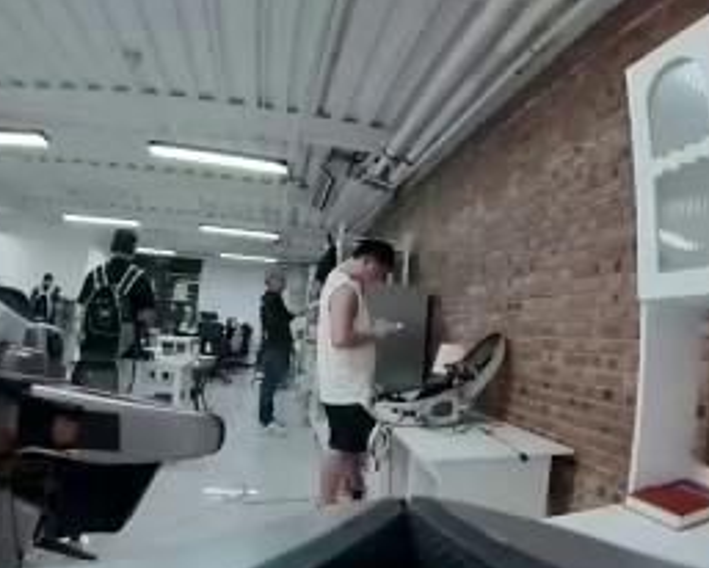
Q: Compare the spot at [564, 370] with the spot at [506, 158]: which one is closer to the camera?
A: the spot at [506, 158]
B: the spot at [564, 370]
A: B
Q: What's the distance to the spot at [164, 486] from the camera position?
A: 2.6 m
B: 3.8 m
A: A
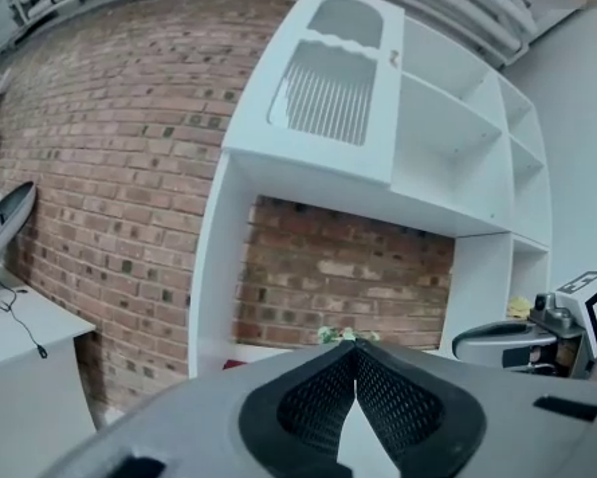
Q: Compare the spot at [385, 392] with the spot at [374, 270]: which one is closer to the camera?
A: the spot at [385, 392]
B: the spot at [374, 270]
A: A
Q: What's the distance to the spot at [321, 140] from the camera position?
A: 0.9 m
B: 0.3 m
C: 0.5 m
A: B
